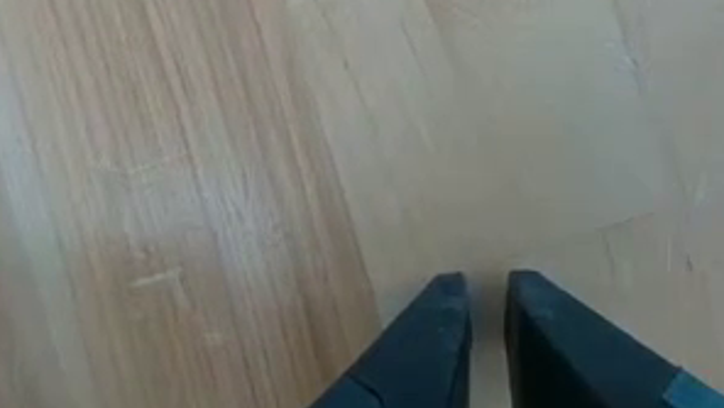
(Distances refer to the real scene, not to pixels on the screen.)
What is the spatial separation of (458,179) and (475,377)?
27 millimetres

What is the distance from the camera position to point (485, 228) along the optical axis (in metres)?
0.105

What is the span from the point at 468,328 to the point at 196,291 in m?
0.038

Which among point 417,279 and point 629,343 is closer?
point 629,343

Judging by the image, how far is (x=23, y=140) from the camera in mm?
107

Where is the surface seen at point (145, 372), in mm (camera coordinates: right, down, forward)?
(-29, 22, 108)

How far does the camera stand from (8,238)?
4.23 inches

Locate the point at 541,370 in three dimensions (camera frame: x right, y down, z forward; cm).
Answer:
(1.9, 1.8, 8.5)

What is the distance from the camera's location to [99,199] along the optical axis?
10.7cm

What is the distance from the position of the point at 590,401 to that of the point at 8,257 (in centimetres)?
7.8

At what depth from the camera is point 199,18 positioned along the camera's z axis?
0.105 meters

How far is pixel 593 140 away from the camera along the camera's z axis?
10.4 centimetres

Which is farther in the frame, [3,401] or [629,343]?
[3,401]

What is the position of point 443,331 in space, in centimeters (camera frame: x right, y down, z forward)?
(0.9, 1.4, 8.6)

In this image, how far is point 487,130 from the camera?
104 millimetres

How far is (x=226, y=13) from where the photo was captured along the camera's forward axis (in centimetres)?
10.5

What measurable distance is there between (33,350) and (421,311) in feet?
0.176

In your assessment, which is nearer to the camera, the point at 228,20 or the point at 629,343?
the point at 629,343

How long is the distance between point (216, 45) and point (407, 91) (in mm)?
26

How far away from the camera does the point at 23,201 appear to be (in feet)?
0.351

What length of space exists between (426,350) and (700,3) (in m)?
0.061
